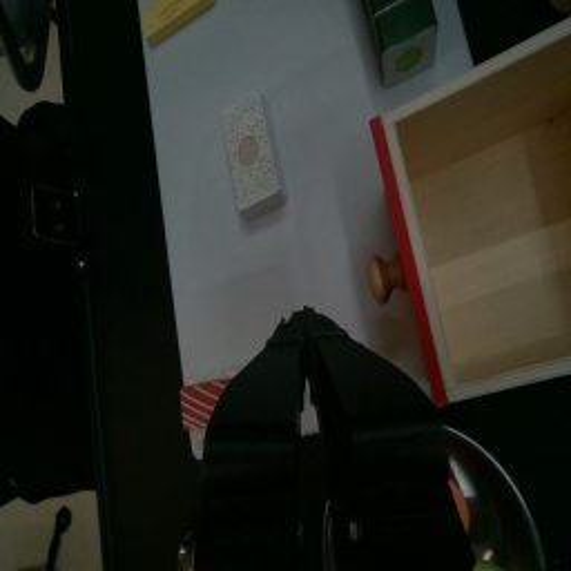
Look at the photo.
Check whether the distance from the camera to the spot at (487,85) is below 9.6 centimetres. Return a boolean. False
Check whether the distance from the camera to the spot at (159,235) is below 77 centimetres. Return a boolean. True
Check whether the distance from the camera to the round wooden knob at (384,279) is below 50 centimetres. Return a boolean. True
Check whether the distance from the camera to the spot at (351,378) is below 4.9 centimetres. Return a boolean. False
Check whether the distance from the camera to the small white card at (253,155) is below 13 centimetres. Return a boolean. False
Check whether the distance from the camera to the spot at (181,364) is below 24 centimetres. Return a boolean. False
